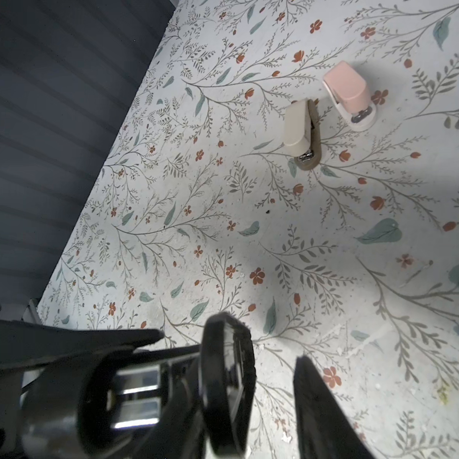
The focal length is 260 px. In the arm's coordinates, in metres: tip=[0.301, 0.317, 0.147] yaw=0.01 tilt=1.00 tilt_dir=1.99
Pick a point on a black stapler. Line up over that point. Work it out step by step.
Black stapler: at (227, 397)
Where the gripper would land: (251, 370)
Offset right in the image: about 0.012 m, ignoring height (the point only appears left of the landing spot because of the viewpoint)
Offset up in the image: about -0.004 m
Image right, in the arm's axes = (cos(yaw), sin(yaw)) = (cos(0.01), sin(0.01)) = (1.000, 0.010)
Image up, in the arm's axes = (-sin(yaw), cos(yaw)) = (-0.010, 1.000)
Move = offset right * image right + offset up * image up = 0.012 * (1.000, 0.010) + (-0.004) * (-0.010, 1.000) = (0.012, -0.004) m
Goal = tip + move = (0.301, 0.317) + (0.012, -0.004) = (0.313, 0.313) m
Length of the move = sqrt(0.012^2 + (-0.004)^2) = 0.013 m
Lined up before the move (within 0.02 m)? 0.013 < 0.02, so yes
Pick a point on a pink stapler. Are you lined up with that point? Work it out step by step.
Pink stapler: at (348, 90)
Where the gripper would land: (251, 370)
Offset right in the image: about 0.044 m
Offset up in the image: about 0.194 m
Image right, in the arm's axes = (cos(yaw), sin(yaw)) = (cos(0.01), sin(0.01)) = (1.000, 0.010)
Image up, in the arm's axes = (-sin(yaw), cos(yaw)) = (-0.010, 1.000)
Move = offset right * image right + offset up * image up = 0.044 * (1.000, 0.010) + 0.194 * (-0.010, 1.000) = (0.042, 0.194) m
Goal = tip + move = (0.301, 0.317) + (0.042, 0.194) = (0.343, 0.511) m
Length of the move = sqrt(0.042^2 + 0.194^2) = 0.198 m
Lined up (within 0.02 m)? 0.198 >= 0.02, so no
